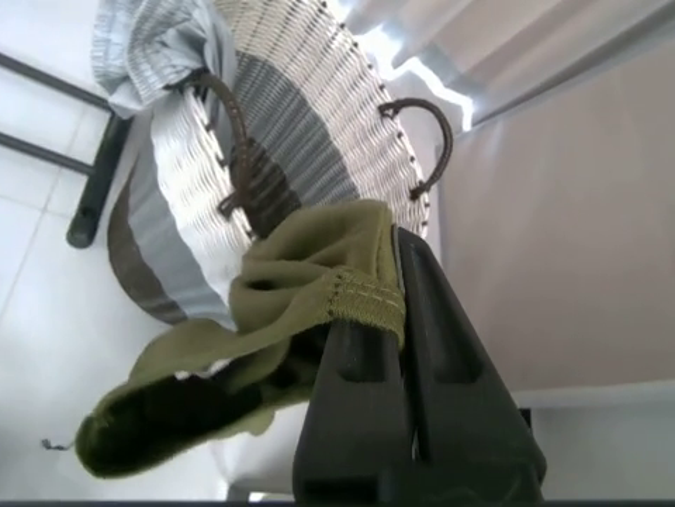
Measured from the camera, the surface at (516,28) is 51.8 inches away.
Of the surface at (488,293) and the surface at (107,27), the more remote from the camera is the surface at (488,293).
Relative to the camera, the surface at (490,110) sits at a depth of 61.5 inches.
The surface at (163,189) is at a depth of 21.5 inches.
From the look of it, the surface at (41,262) is 29.4 inches from the camera.
The surface at (511,310) appears at a camera distance of 43.6 inches.
